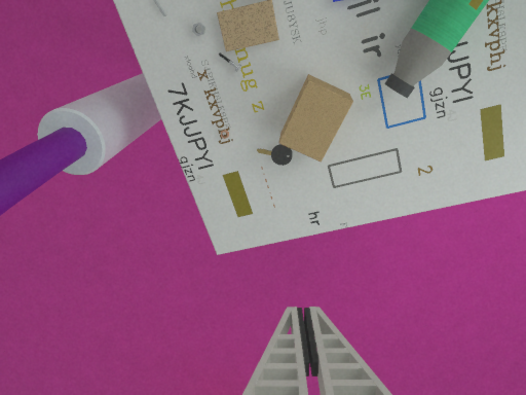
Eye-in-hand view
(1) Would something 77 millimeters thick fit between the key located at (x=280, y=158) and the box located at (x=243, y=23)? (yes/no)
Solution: Yes
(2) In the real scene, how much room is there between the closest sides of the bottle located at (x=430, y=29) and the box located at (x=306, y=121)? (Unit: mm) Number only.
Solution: 38
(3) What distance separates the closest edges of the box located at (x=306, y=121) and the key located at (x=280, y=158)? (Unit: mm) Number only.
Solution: 13
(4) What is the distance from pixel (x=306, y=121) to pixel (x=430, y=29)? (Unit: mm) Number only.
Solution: 152
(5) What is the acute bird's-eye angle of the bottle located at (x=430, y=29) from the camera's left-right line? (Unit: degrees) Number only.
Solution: 62
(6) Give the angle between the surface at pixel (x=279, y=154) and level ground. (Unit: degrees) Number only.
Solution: 0
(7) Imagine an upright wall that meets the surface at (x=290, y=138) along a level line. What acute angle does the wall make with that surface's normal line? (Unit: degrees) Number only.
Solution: 0
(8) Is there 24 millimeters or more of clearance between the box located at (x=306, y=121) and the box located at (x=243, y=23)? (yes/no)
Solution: Yes
